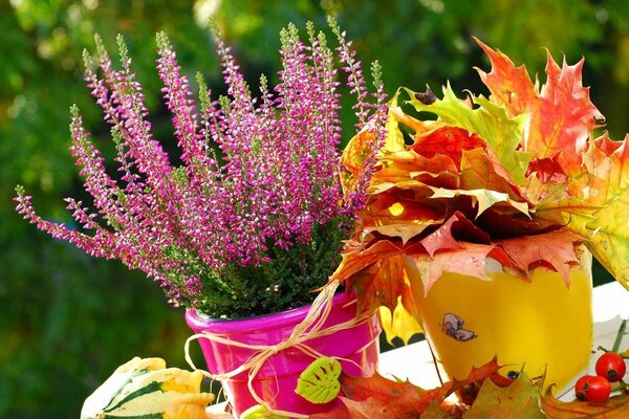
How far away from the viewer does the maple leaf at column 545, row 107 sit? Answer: 98.0 centimetres or so.
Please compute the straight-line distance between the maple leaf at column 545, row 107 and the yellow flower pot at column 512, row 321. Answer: I'd say 15.8 centimetres.
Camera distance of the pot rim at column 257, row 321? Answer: Roughly 93.8 centimetres.
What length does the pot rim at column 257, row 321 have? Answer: Looks like 11.4 centimetres.
